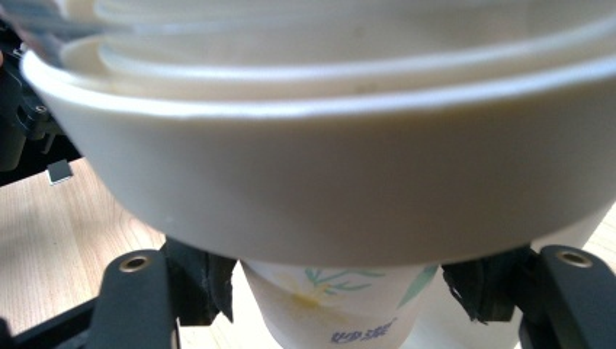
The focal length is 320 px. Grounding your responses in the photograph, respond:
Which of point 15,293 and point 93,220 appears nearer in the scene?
point 15,293

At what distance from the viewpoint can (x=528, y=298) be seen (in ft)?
0.22

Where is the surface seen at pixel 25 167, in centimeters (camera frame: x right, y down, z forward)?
(-33.2, -0.9, 36.9)

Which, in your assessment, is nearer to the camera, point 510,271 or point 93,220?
point 510,271

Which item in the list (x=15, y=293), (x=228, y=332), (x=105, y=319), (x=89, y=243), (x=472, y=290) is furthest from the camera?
(x=89, y=243)

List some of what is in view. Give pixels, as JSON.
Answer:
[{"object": "lowest paper cup", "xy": [334, 306]}]

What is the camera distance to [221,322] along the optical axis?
205mm

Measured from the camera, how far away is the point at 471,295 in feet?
0.25

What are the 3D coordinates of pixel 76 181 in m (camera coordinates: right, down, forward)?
(-0.259, 0.006, 0.352)

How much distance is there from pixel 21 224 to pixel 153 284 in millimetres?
344

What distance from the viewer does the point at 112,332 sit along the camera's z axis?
5.1 centimetres

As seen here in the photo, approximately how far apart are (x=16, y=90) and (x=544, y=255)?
28.0 centimetres

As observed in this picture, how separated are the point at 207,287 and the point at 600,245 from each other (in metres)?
0.28

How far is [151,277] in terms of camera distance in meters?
0.06

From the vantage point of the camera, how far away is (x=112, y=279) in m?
0.06

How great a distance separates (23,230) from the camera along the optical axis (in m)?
0.29

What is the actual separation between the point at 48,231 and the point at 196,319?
0.995ft

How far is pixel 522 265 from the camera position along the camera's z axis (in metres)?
0.07
